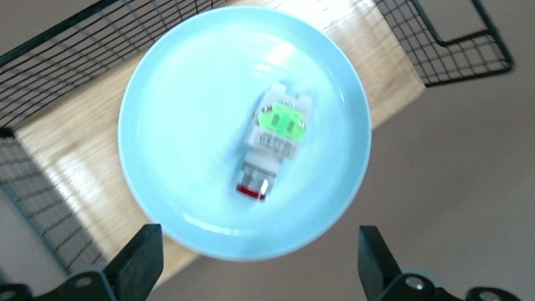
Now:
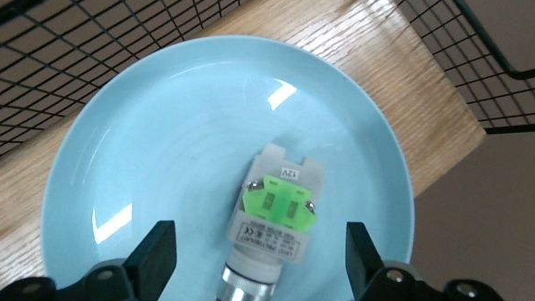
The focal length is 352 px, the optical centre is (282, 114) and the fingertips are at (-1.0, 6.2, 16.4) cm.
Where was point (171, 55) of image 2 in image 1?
[207, 18]
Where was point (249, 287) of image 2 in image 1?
[260, 177]
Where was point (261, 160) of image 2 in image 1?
[270, 94]
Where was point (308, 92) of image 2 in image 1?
[302, 50]
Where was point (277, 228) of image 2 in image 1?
[280, 137]
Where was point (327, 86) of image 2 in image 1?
[316, 46]
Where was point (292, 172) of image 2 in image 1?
[290, 102]
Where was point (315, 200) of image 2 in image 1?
[306, 121]
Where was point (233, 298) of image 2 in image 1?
[250, 183]
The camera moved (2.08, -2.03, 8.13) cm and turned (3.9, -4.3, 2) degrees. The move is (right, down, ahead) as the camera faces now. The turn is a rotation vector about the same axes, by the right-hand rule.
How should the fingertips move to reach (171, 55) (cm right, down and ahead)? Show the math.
In image 1: (207, 18)
Lens distortion: small
Corrected for the turn = (207, 18) rotated by (-3.9, 4.3, -2) degrees = (232, 47)
Disparity in x = 232 - 171 = 61 px
Pixels from centre = 232 - 282 = -50 px
Depth = (focal length * move right - pixels from centre * move ahead) / disparity = (352 * 2.08 - (-50) * 8.13) / 61 = (732.16 - (-406.5)) / 61 = 1138.66 / 61 = 18.7 cm
Right of the camera = (x - centre x) * depth / focal length = (171 - 282) * 18.7 / 352 = -5.9 cm
Down from the camera = (y - centre y) * depth / focal length = (55 - 114) * 18.7 / 352 = -3.1 cm
From the fingertips = (right, down, depth) - fingertips = (-5.9, -3.1, 18.7) - (-1.0, 6.2, 16.4) = (-4.9, -9.3, 2.3) cm
If I closed now, would that point be between the fingertips? no
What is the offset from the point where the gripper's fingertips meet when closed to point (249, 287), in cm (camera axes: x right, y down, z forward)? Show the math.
In image 1: (260, 177)
Lens distortion: small
Corrected for the turn = (260, 177) rotated by (-3.9, 4.3, -2) degrees = (289, 202)
Disparity in y = 202 - 287 = -85 px
Pixels from centre = 202 - 114 = 88 px
Depth = (focal length * move down - pixels from centre * move ahead) / disparity = (352 * (-2.03) - 88 * 8.13) / (-85) = (-714.56 - 715.44) / (-85) = -1430 / (-85) = 16.8 cm
Right of the camera = (x - centre x) * depth / focal length = (249 - 282) * 16.8 / 352 = -1.6 cm
Down from the camera = (y - centre y) * depth / focal length = (287 - 114) * 16.8 / 352 = 8.3 cm
From the fingertips = (right, down, depth) - fingertips = (-1.6, 8.3, 16.8) - (-1.0, 6.2, 16.4) = (-0.6, 2.1, 0.4) cm
If I closed now, would that point be between the fingertips? no
